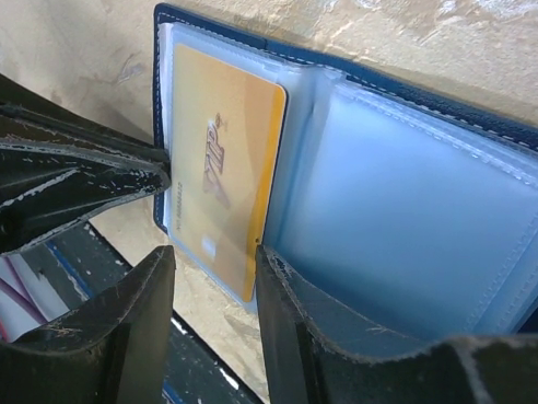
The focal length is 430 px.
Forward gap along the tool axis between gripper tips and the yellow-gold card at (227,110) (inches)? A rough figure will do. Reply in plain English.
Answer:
The gripper's remaining advance to be level with the yellow-gold card at (227,110) is 1 inch.
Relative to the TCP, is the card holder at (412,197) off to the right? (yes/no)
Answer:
Yes
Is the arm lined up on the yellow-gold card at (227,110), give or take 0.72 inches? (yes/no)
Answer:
No
